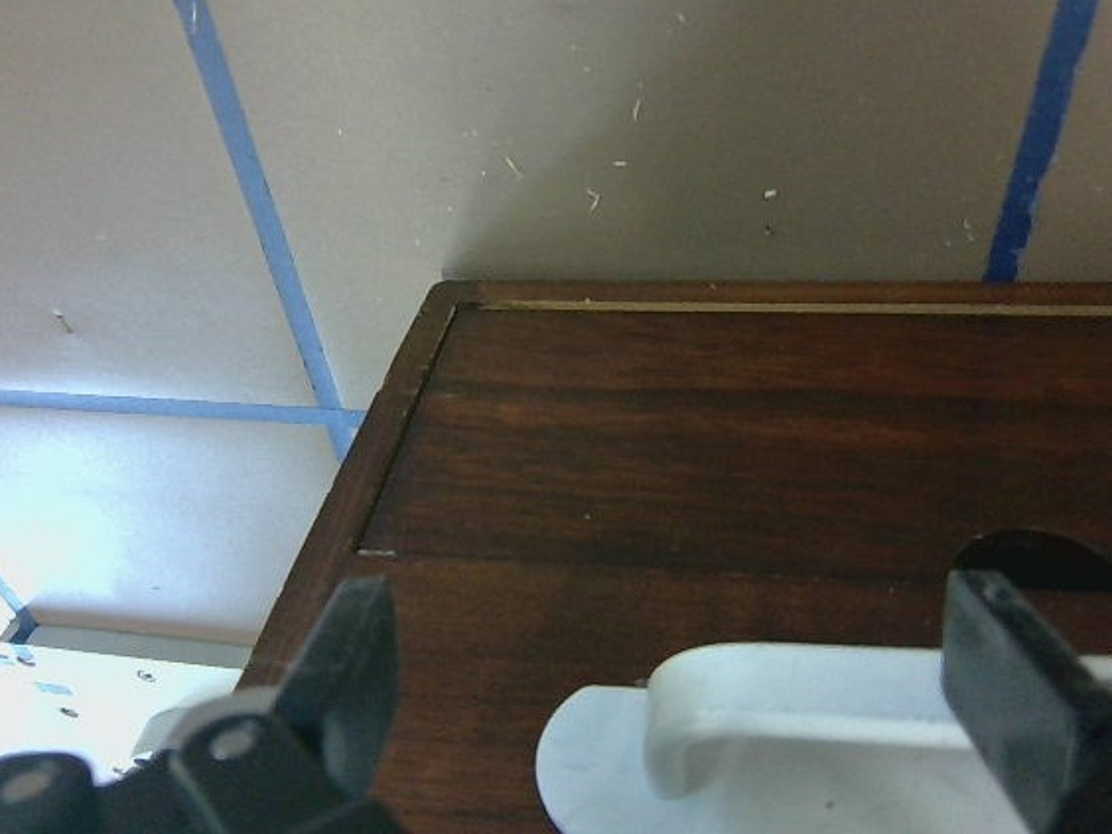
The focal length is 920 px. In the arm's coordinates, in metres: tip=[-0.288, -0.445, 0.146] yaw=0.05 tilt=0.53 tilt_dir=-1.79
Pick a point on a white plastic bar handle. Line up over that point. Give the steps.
White plastic bar handle: pixel (825, 693)
Where the gripper would land: (725, 160)
Offset right in the picture ≈ 0.028 m
Offset up in the picture ≈ -0.020 m
Picture right, in the arm's axes = (cos(yaw), sin(yaw)) = (cos(0.05), sin(0.05)) = (0.999, 0.050)
Picture up, in the arm's axes = (-sin(yaw), cos(yaw)) = (-0.050, 0.999)
Move = offset right · picture right + offset up · picture up = 0.028 · (0.999, 0.050) + (-0.020) · (-0.050, 0.999) = (0.029, -0.019) m
New position = tip + move = (-0.288, -0.445) + (0.029, -0.019) = (-0.259, -0.464) m
Distance to move = √(0.029² + (-0.019)²) = 0.035 m
Lined up to begin with (within 0.02 m)? 0.035 ≥ 0.02, so no
